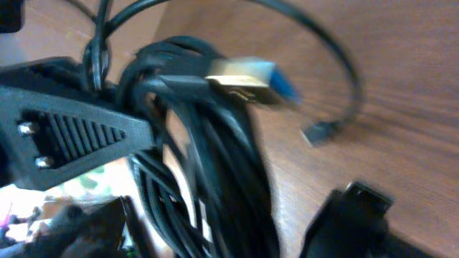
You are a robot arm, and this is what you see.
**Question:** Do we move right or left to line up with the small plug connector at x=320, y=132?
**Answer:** Right!

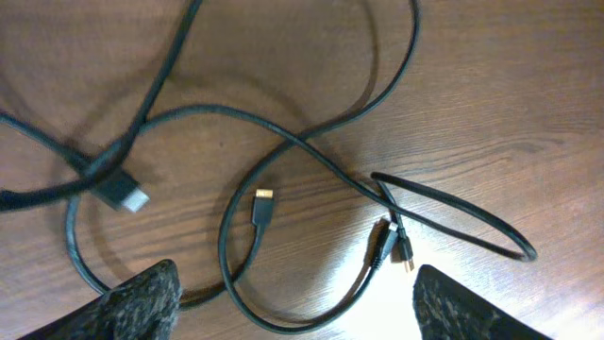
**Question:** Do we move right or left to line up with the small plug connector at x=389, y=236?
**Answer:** Right!

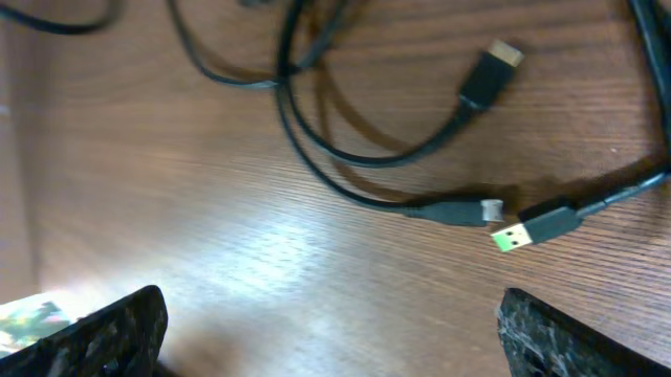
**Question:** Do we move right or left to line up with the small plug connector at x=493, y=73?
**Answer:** Right!

